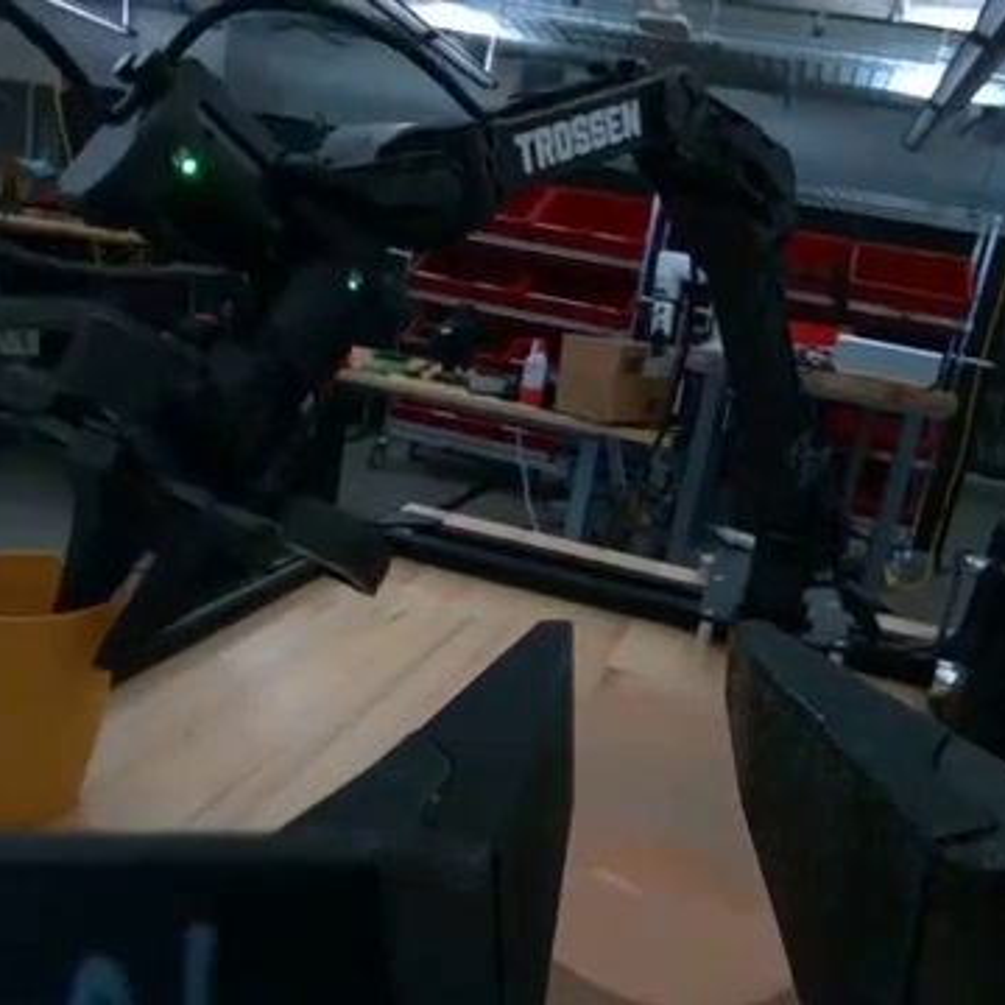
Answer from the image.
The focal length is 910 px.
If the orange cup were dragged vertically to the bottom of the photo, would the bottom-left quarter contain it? Yes.
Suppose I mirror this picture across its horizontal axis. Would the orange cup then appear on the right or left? Left.
